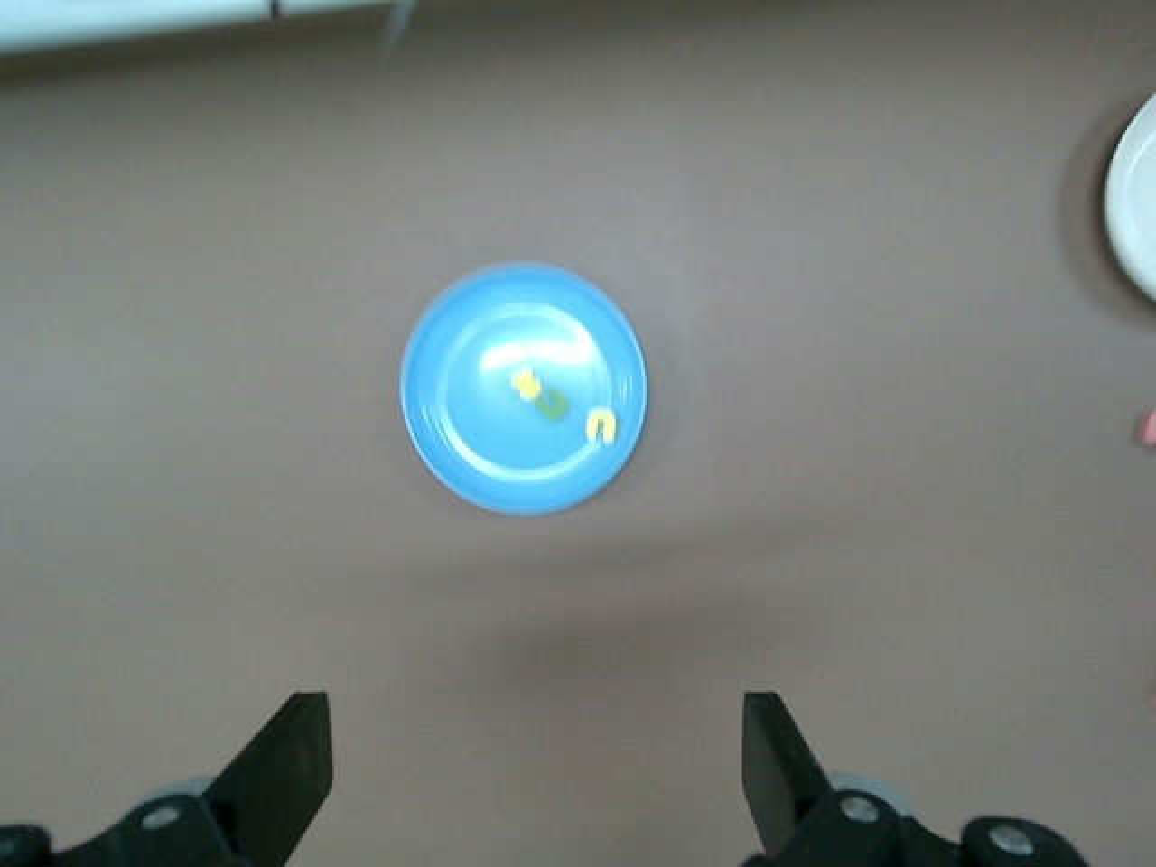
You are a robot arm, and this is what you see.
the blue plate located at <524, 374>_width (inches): 7.7
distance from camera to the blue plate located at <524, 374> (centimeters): 57.5
